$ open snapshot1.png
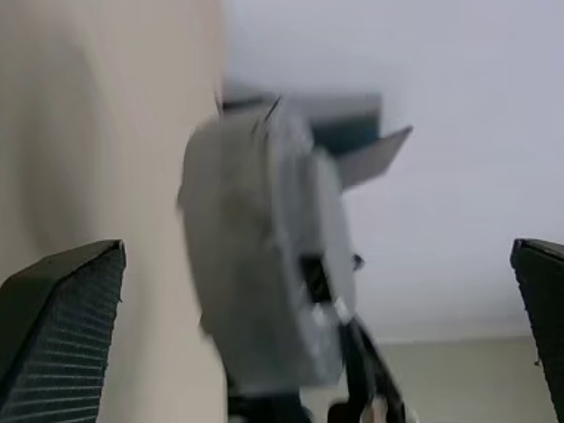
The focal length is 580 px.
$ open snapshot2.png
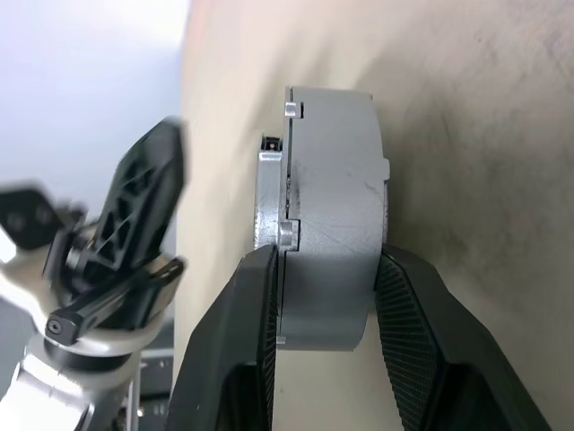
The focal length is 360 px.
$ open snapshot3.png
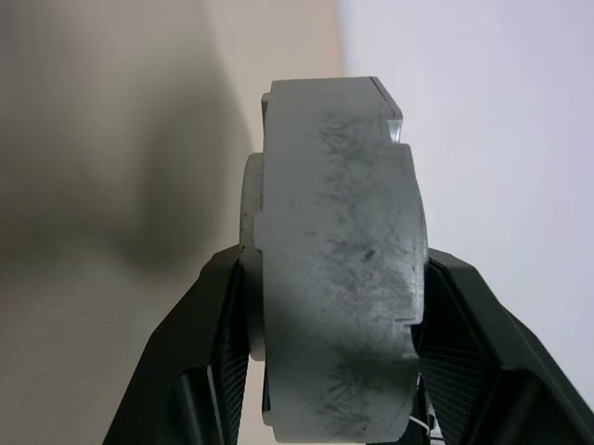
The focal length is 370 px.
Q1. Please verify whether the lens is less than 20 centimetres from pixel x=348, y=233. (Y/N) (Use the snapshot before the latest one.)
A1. Y

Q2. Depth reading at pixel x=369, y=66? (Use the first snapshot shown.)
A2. 80.2 centimetres from the camera.

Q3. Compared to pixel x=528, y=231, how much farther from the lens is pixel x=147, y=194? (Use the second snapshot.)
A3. About 6.8 centimetres.

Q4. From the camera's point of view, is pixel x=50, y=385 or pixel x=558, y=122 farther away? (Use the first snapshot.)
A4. Pixel x=558, y=122 is more distant.

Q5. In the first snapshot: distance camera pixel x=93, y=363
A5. Roughly 8.6 centimetres.

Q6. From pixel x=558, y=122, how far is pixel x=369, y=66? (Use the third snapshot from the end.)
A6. It comes to 30.8 centimetres.

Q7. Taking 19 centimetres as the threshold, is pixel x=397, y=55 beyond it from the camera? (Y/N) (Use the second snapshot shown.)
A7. N

